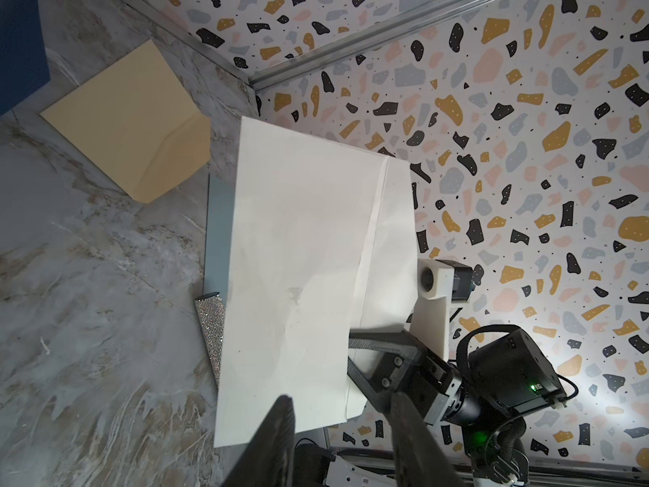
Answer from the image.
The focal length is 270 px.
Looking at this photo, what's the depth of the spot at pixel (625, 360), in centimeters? 56.6 centimeters.
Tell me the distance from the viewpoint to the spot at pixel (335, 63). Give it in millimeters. 669 millimeters.
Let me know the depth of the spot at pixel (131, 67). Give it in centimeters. 40.7 centimeters.
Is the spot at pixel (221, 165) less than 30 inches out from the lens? Yep.
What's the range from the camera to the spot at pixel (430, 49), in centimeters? 60.1 centimeters.
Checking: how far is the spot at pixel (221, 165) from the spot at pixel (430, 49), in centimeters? 50.8 centimeters.
